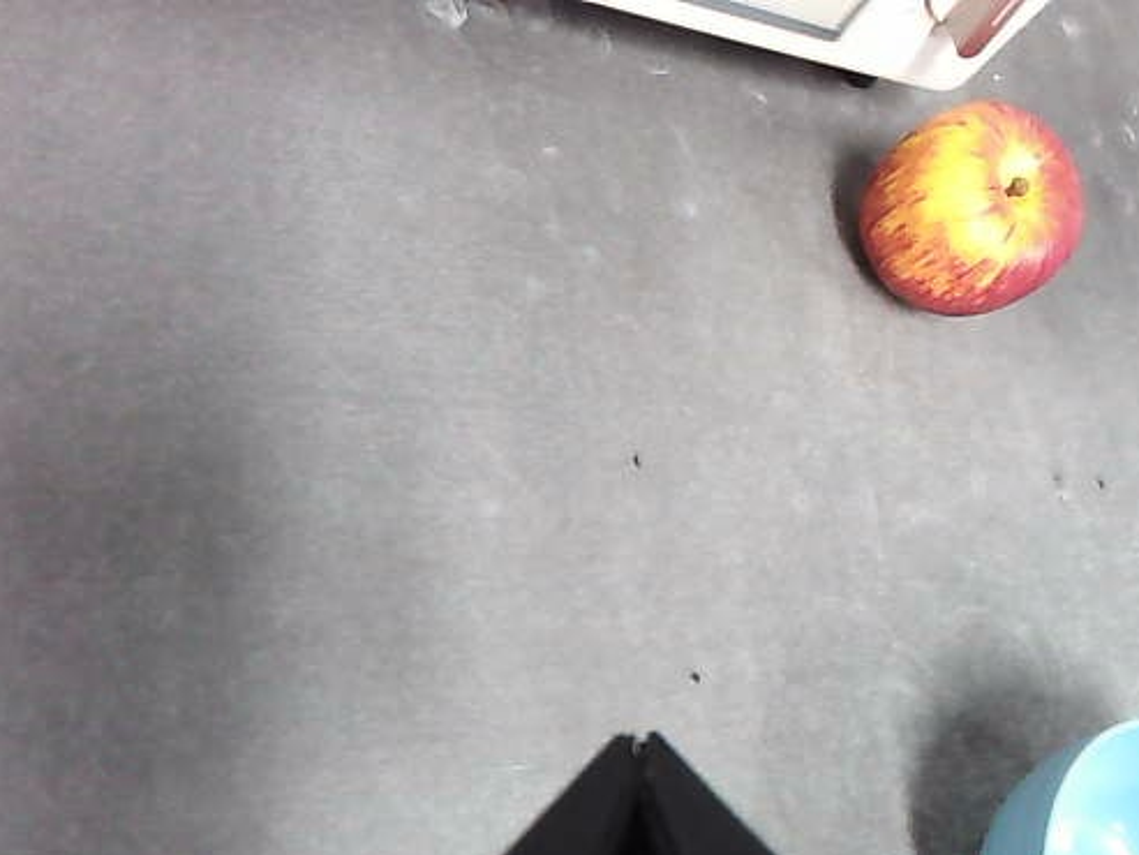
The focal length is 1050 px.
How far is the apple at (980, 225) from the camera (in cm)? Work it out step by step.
Physical size ~ 7.2 cm
Edge pixels: (918, 131), (1026, 294)
Apparent size = sqrt((1026 - 918)**2 + (294 - 131)**2) = 196 px
Depth = focal length * physical size / apparent size = 1050 * 7.2 / 196 = 38.6 cm
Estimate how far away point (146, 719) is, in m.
0.259
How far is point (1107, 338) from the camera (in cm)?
47.3
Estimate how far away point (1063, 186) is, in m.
0.385
